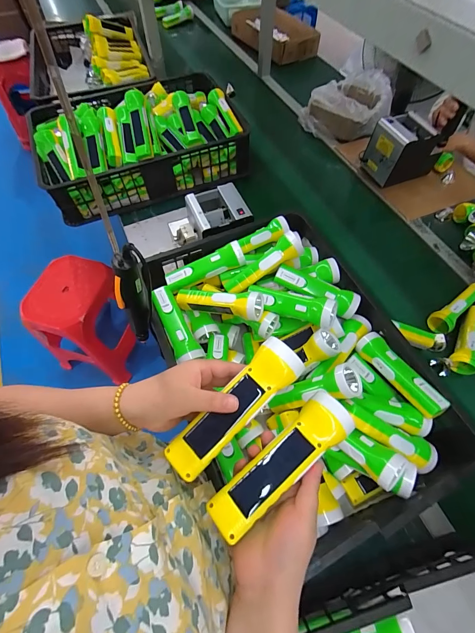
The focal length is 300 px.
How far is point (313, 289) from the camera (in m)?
0.583
